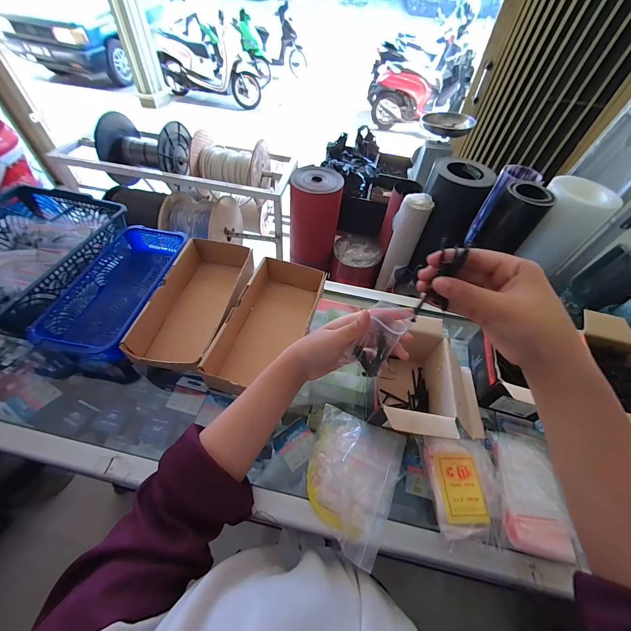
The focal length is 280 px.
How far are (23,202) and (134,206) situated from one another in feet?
3.089

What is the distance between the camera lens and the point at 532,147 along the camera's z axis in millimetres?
1817

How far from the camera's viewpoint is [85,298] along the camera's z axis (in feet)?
1.571

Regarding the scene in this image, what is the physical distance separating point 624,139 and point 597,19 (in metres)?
0.674

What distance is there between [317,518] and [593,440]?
27.1 cm

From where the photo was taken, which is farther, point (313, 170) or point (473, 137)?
point (473, 137)

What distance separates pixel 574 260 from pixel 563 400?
169.5 cm

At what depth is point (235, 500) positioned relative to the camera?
0.287 m

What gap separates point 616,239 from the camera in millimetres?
1299

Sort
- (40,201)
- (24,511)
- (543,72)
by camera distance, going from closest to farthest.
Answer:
(40,201) < (24,511) < (543,72)

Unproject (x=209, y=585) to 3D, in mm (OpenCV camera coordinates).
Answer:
(-84, 213, 220)

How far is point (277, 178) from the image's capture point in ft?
4.205

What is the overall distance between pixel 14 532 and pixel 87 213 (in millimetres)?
1505

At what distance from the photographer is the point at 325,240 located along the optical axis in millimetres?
1425

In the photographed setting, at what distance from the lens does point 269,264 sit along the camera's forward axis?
0.515 meters

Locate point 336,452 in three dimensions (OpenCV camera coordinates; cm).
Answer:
(2.7, 17.5, 35.6)

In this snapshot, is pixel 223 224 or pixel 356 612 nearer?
pixel 356 612

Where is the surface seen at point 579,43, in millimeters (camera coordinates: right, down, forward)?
(1395, -1435, 1471)

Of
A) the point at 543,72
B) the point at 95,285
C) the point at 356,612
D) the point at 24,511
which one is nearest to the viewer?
the point at 356,612

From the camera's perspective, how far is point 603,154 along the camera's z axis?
140.2 cm

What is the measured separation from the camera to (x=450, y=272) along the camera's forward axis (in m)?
0.236

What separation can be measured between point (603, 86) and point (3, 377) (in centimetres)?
280.6

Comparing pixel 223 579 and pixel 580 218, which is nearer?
pixel 223 579
